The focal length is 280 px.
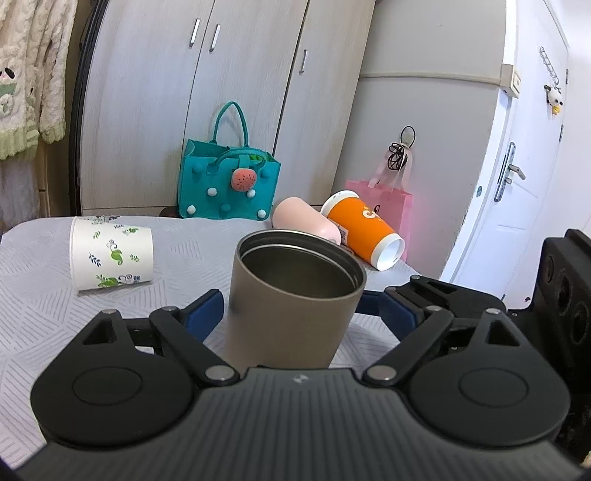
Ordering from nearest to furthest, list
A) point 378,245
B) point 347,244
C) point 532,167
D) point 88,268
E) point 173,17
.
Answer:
point 88,268 → point 378,245 → point 347,244 → point 173,17 → point 532,167

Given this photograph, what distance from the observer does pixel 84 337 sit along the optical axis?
64mm

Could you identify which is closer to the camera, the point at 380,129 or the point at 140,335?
the point at 140,335

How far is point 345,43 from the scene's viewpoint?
99.3 centimetres

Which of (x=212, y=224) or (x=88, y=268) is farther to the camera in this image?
(x=212, y=224)

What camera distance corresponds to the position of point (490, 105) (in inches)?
25.33

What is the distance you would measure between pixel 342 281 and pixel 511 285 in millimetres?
1517

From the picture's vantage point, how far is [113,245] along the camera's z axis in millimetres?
199

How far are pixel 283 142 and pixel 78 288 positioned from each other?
962mm

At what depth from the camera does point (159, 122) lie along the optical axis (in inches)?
29.48

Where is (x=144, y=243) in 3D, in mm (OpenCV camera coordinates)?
(-140, 13, 220)

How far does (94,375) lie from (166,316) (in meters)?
0.04

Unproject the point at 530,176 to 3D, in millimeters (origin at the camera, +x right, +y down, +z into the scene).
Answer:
(1017, -231, 872)

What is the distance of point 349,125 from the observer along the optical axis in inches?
48.48

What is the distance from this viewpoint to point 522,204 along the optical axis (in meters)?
0.91

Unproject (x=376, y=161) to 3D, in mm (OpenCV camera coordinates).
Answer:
(322, -284, 1100)

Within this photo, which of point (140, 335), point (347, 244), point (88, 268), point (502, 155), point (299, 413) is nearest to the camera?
point (299, 413)

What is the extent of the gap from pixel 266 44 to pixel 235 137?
367 millimetres

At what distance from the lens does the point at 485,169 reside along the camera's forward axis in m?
0.71

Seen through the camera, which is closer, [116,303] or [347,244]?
[116,303]

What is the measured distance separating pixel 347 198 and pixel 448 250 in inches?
21.63

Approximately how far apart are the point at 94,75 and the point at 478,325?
964mm

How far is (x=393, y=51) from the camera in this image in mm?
969
